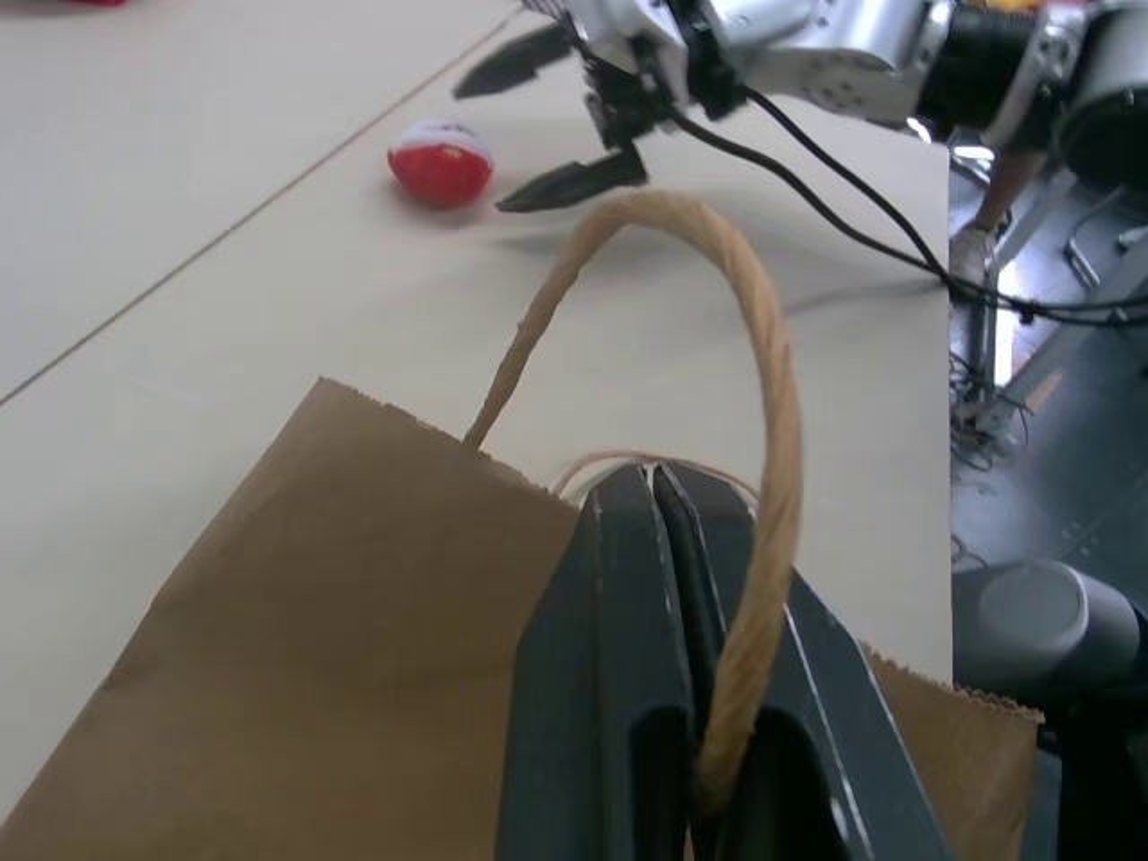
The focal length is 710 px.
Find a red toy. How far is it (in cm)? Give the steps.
Pixel: (440, 160)
Edges: (408, 129), (477, 198)
Apparent span = √((477 − 408)² + (198 − 129)²) = 98 px
True span ≈ 5.5 cm
Depth = focal length × true span / apparent span = 710 × 5.5 / 98 = 39.8 cm
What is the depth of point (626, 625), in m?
0.06
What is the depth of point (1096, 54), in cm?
32.7
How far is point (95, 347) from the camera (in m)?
0.33
